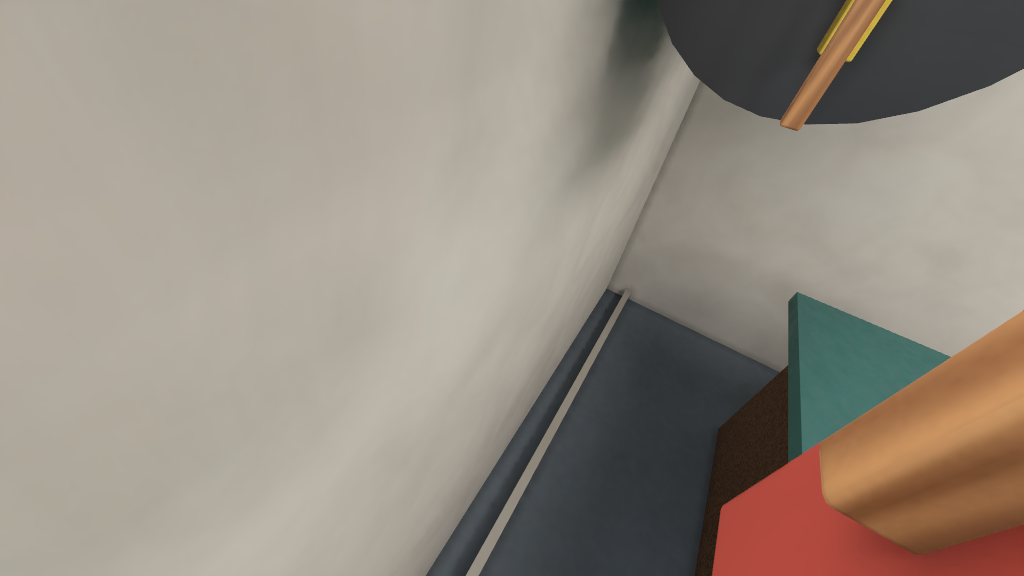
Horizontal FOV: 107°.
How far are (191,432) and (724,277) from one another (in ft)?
8.577

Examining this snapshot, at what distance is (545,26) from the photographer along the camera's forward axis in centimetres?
37.9

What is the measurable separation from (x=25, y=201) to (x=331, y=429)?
29.6 centimetres

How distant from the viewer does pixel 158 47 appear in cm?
14.3

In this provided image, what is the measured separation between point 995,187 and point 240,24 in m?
2.580

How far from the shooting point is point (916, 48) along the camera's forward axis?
1.270ft

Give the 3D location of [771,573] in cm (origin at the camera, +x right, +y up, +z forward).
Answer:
(5.5, -6.0, 8.0)

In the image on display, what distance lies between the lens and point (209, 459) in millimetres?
257

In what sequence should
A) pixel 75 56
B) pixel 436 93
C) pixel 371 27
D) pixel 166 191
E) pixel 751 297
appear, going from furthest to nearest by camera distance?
pixel 751 297, pixel 436 93, pixel 371 27, pixel 166 191, pixel 75 56

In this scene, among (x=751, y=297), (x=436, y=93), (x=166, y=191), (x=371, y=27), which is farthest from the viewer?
(x=751, y=297)

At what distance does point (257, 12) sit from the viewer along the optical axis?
166 mm

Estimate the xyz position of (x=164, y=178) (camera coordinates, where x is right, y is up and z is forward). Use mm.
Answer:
(-150, 47, 164)

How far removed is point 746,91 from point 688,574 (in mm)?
1854

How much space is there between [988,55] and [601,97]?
1.390 feet

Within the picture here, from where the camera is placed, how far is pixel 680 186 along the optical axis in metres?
2.207

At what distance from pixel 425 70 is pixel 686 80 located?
60.60 inches

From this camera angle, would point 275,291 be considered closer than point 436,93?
Yes

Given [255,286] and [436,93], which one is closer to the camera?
[255,286]

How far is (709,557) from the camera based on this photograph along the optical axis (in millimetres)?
1529

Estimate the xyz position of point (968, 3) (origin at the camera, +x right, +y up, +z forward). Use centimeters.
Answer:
(42.9, 26.7, 35.7)

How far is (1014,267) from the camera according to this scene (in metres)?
1.681

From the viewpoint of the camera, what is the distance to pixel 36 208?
13.5cm

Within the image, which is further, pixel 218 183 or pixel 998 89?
pixel 998 89
